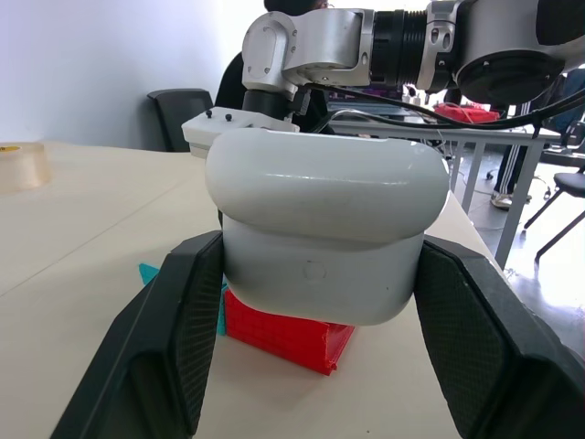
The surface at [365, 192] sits 7.4cm from the camera.
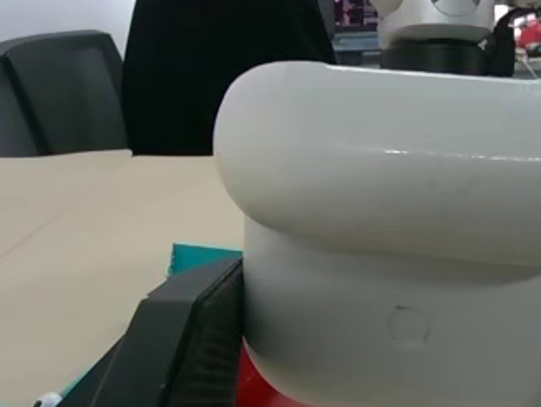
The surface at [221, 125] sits 9.0cm from the camera.
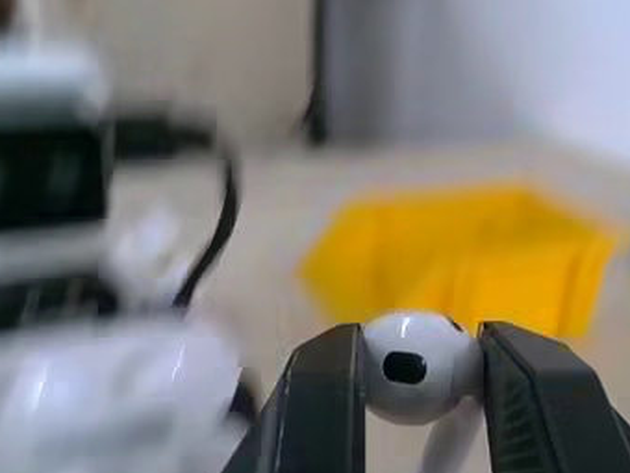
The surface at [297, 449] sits 6.5cm from the camera.
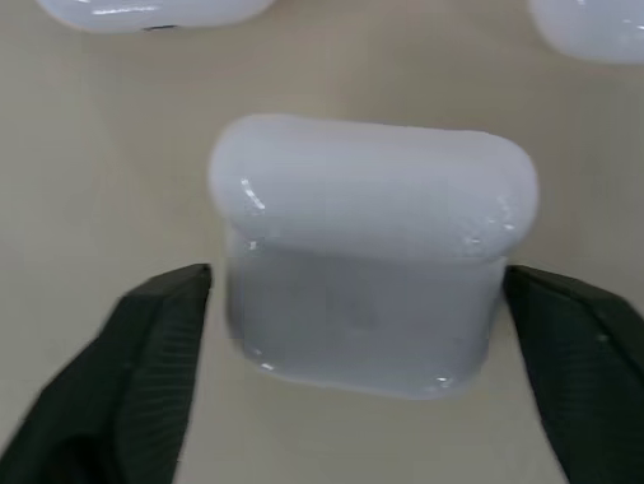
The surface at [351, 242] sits 7.9cm from the camera.
